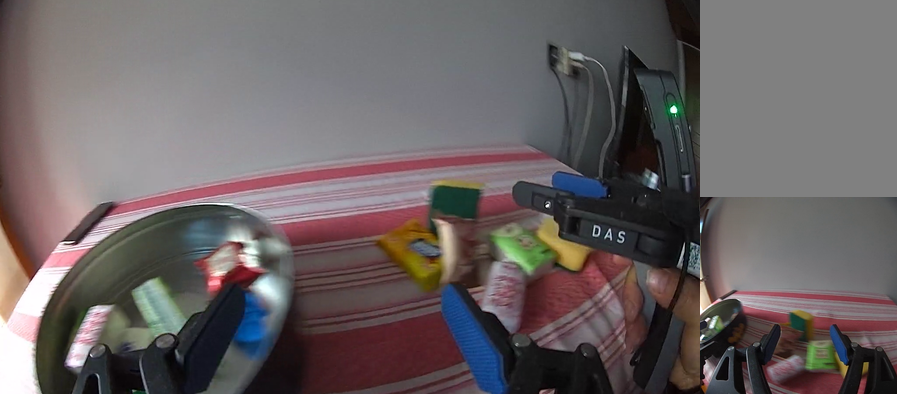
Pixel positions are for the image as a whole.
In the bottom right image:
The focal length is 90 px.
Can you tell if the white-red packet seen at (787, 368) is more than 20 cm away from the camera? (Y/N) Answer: N.
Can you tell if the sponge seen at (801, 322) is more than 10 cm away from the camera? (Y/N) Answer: Y.
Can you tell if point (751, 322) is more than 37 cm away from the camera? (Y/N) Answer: N.
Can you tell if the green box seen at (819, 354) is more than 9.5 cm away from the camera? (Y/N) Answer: Y.
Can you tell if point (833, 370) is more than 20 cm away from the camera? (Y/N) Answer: N.
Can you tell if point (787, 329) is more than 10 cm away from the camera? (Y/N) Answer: Y.
